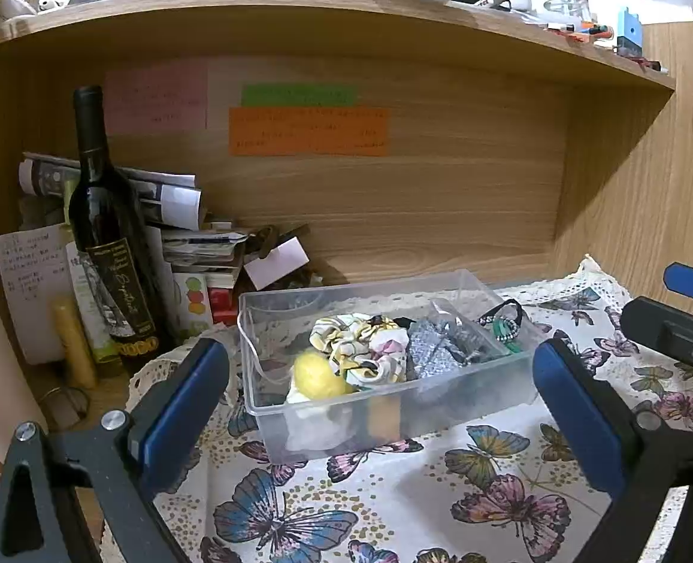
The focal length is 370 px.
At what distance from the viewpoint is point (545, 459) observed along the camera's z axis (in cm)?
25.4

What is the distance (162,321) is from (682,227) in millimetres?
606

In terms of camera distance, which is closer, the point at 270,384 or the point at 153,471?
the point at 153,471

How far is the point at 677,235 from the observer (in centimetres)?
32.0

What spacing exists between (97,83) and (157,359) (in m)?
0.359

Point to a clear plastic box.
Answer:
(442, 399)

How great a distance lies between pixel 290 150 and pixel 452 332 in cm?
30.9

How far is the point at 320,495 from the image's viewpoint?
23.9 cm

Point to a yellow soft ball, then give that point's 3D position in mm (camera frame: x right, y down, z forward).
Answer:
[316, 375], at (-22, 68, 261)

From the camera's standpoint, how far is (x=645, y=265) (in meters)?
0.380

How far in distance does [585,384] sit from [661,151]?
1.510ft

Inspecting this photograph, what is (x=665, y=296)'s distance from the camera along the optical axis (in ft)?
1.143

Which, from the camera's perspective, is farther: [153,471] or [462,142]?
[462,142]

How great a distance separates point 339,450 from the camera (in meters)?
0.275

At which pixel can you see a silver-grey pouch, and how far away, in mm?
[436, 351], 280 mm

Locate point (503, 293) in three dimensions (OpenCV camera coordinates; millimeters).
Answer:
(231, 21, 510)

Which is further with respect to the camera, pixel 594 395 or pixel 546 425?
pixel 546 425

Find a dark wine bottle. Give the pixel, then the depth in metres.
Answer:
(106,264), 0.265 metres

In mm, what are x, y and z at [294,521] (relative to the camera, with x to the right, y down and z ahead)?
(-40, 171, 219)

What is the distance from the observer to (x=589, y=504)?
0.200 metres

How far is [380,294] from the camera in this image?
409 millimetres

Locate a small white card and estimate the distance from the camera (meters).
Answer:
(277, 264), 0.428 meters

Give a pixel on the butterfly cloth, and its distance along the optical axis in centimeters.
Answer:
(382, 509), 22.9 centimeters
